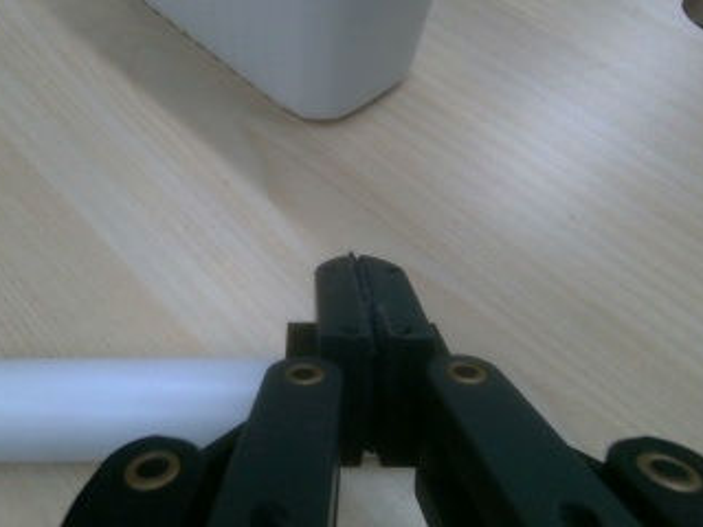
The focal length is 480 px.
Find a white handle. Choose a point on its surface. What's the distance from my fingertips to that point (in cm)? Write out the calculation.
Where the fingertips would meet: at (348, 300), depth ≈ 11.2 cm
White handle: at (25, 409), depth ≈ 11.2 cm
Forward = object depth − fingertip depth = 11.2 − 11.2 = 0.0 cm
Right of the fingertips ≈ -7.7 cm
Down from the fingertips ≈ 2.6 cm
Distance = √(forward² + right² + down²) = √(0.0² + (-7.7)² + 2.6²) = 8.1 cm
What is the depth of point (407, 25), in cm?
17.9
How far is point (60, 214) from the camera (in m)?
0.17
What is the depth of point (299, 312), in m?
0.15
